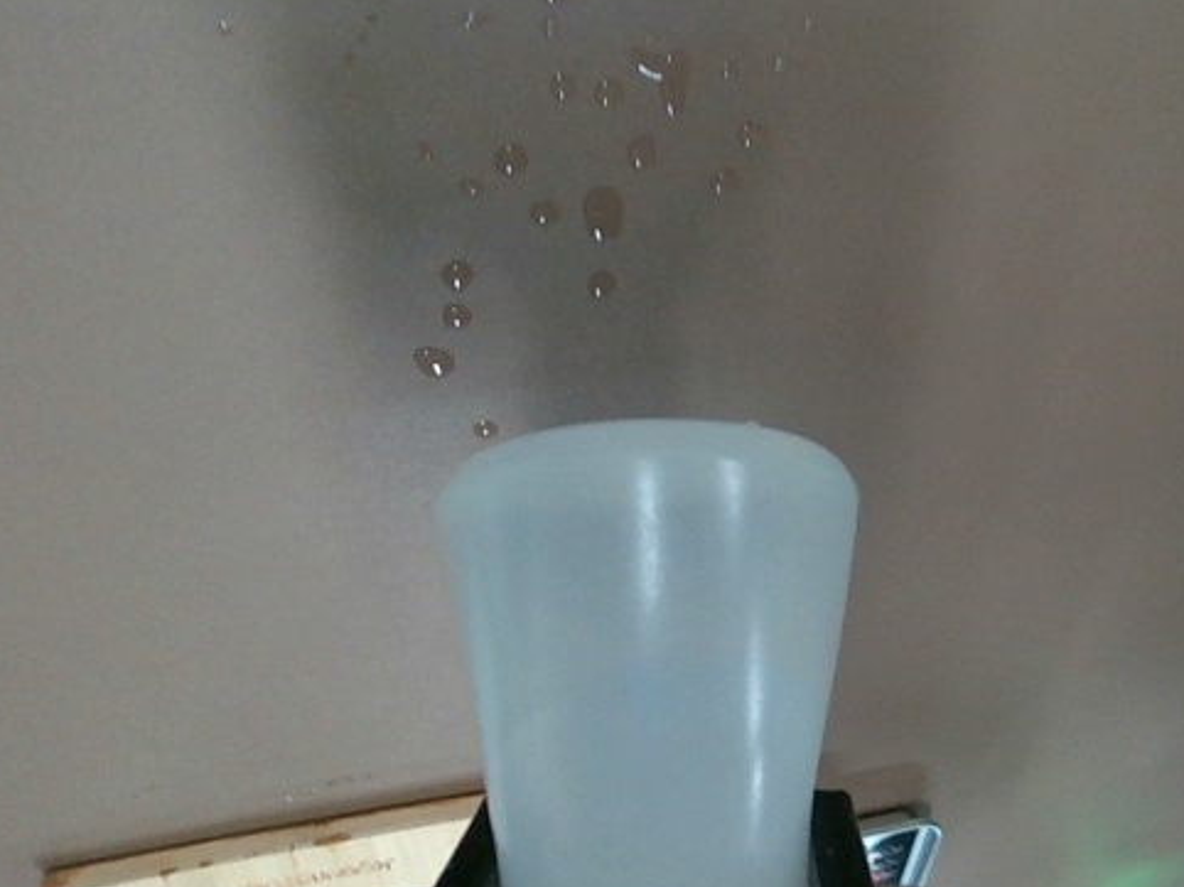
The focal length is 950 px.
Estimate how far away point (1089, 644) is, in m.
0.561
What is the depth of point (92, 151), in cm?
26.6
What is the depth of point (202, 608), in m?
0.375
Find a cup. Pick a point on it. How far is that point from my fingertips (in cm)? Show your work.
Where the fingertips would meet: at (667, 834), depth ~ 16.4 cm
Cup: at (652, 571), depth ~ 12.9 cm
Ahead = object depth - fingertip depth = 12.9 - 16.4 = -3.5 cm
Right of the fingertips ~ 0.0 cm
Down from the fingertips ~ -4.8 cm
Straight-line distance = sqrt(ahead**2 + right**2 + down**2) = sqrt((-3.5)**2 + 0.0**2 + (-4.8)**2) = 5.9 cm
